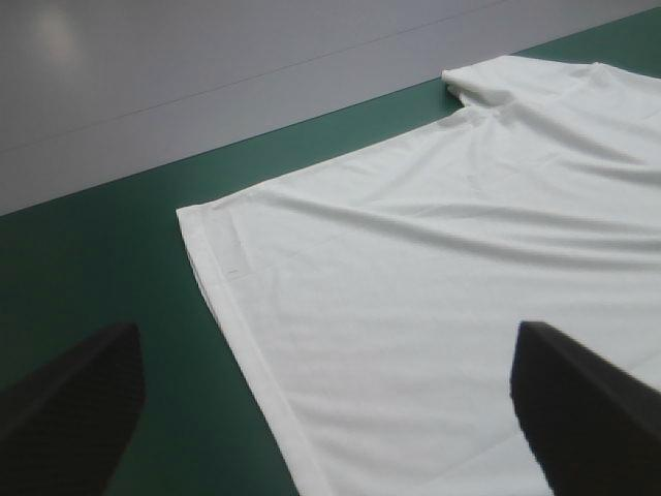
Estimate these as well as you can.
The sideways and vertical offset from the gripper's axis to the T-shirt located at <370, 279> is 1.7 inches right and 6.0 inches down.
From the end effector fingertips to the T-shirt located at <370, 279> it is 14.6 inches.
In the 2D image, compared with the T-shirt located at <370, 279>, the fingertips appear lower.
